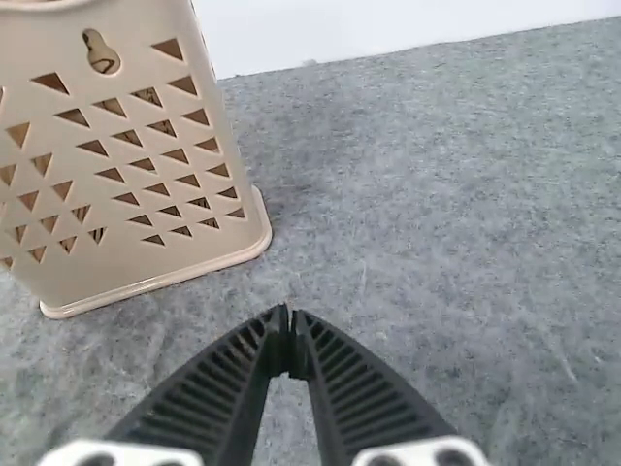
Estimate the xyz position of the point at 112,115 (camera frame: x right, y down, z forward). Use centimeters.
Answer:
(-9.0, -5.2, 19.1)

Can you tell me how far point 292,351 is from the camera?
123mm

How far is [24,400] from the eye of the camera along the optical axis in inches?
8.53

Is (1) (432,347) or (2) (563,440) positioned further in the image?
(1) (432,347)

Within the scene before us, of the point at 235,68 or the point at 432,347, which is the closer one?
the point at 432,347

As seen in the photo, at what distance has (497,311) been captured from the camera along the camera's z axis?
209 millimetres

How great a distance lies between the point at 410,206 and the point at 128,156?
6.15 inches

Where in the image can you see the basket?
(127, 145)

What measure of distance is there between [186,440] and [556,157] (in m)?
0.277

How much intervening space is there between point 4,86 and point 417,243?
20.1 cm

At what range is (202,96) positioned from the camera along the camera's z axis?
0.654ft

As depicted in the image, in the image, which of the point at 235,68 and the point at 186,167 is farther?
the point at 235,68

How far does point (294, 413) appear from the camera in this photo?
0.636 ft

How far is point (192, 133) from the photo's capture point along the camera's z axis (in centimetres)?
20.9

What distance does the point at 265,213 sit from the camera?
27.2 centimetres

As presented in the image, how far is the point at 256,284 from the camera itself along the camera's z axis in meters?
0.241

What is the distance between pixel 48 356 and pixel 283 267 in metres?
0.132

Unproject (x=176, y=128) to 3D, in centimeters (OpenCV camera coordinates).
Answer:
(-6.7, -4.9, 20.4)
